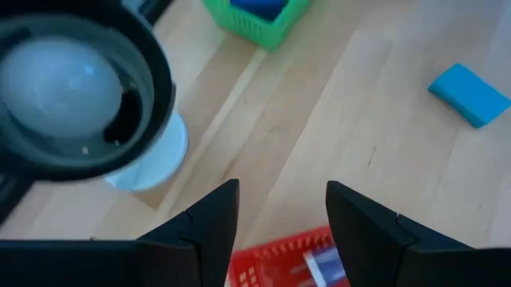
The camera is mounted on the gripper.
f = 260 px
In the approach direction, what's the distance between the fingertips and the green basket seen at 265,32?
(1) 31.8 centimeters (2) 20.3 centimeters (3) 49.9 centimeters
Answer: (2)
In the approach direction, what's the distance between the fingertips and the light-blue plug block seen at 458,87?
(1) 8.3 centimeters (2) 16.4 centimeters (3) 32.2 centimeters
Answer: (2)
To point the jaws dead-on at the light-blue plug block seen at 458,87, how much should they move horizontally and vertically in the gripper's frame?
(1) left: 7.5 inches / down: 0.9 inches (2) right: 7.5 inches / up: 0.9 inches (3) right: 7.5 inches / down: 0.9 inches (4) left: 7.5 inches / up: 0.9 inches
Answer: (2)
